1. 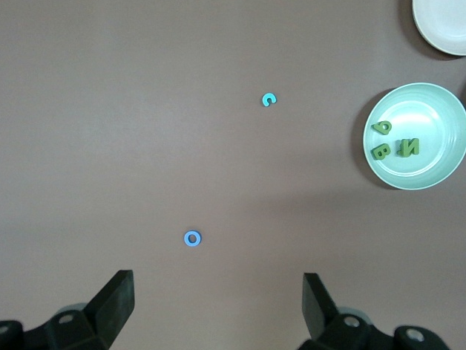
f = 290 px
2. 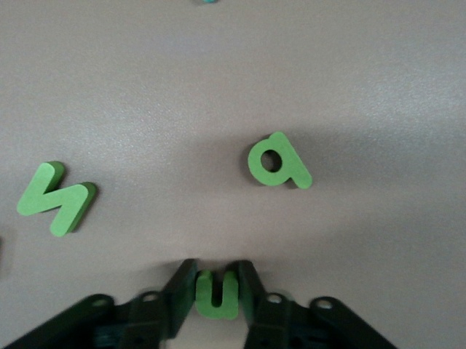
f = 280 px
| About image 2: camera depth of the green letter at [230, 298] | 14.9 cm. |
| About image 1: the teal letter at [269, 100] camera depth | 54.9 cm. |
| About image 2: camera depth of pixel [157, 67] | 14.5 cm. |
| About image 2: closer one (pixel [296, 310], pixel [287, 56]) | Pixel [296, 310]. |
